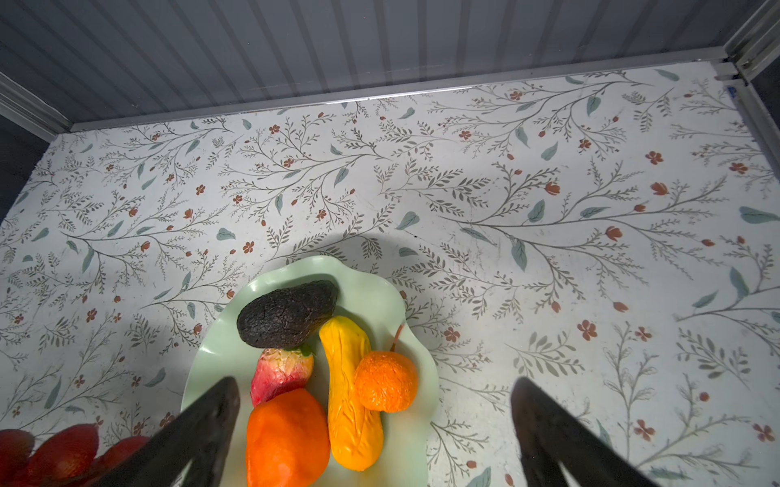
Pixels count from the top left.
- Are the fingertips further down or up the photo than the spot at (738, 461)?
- up
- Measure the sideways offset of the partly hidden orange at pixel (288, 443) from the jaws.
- left 6.7 cm
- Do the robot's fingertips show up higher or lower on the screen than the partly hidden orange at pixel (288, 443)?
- higher
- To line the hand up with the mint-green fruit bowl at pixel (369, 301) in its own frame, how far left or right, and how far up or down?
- left 0.4 cm / down 8.2 cm
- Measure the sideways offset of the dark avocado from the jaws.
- left 7.7 cm
